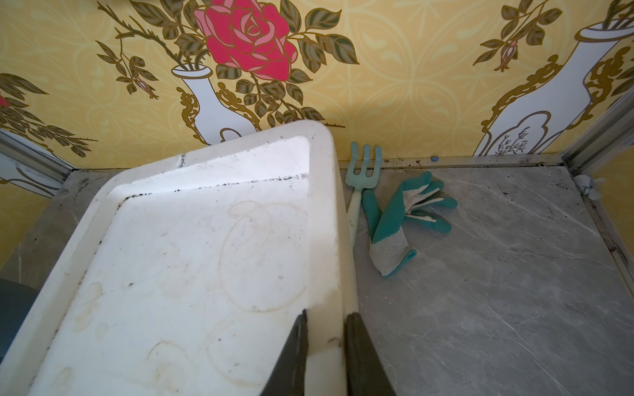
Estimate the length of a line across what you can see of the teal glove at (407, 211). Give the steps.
True span ≈ 15.4 cm
Opposite edges: (370, 239), (443, 185)
Span in the image = √((443 - 370)² + (239 - 185)²) = 91 px
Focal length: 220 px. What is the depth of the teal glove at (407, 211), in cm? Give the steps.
Depth = focal length × true span / span in the image = 220 × 15.4 / 91 = 37.2 cm
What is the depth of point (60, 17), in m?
0.304
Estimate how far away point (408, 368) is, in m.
0.293
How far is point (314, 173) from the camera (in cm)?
13.3
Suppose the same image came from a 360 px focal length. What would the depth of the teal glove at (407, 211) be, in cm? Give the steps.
Depth = focal length × true span / span in the image = 360 × 15.4 / 91 = 60.9 cm
